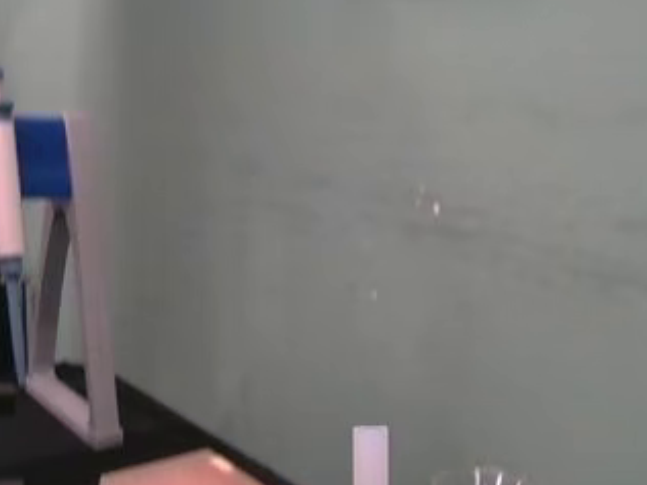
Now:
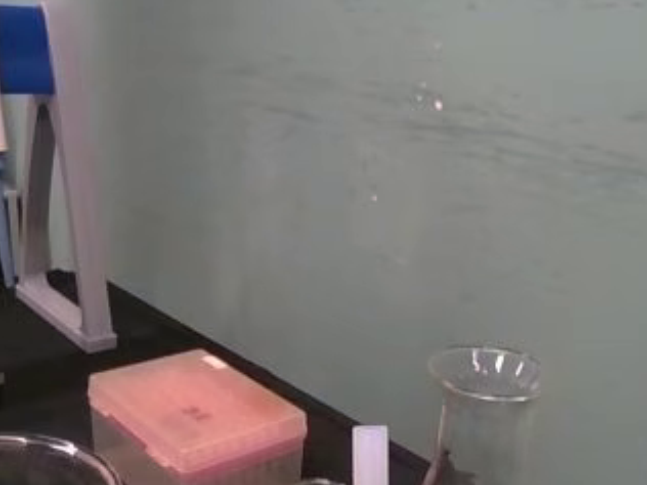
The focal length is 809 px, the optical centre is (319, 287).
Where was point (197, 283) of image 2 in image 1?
[198, 372]
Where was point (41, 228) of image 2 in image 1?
[52, 323]
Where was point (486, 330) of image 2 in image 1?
[483, 433]
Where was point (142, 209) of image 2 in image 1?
[145, 298]
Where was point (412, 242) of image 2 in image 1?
[411, 339]
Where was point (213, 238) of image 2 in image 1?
[216, 328]
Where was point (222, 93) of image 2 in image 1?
[227, 189]
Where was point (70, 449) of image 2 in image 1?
out of view
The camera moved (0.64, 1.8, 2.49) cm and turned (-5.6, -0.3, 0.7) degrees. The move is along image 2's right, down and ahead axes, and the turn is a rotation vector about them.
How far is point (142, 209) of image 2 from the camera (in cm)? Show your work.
Match in image 1: (145, 298)
Lens distortion: small
With the camera's turn undone = (145, 298) rotated by (5.6, 0.3, -0.7) degrees = (149, 221)
Shift in y = 221 - 209 = 12 px
Pixels from centre = 221 - 287 = -66 px
Depth = (focal length * move down - pixels from centre * move ahead) / shift = (809 * 1.8 - (-66) * 2.49) / 12 = (1456.2 - (-164.34)) / 12 = 1620.54 / 12 = 135.0 cm
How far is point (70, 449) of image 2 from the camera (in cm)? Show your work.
Match in image 1: out of view, so can't triangulate
Depth by eye ~ 28.4 cm
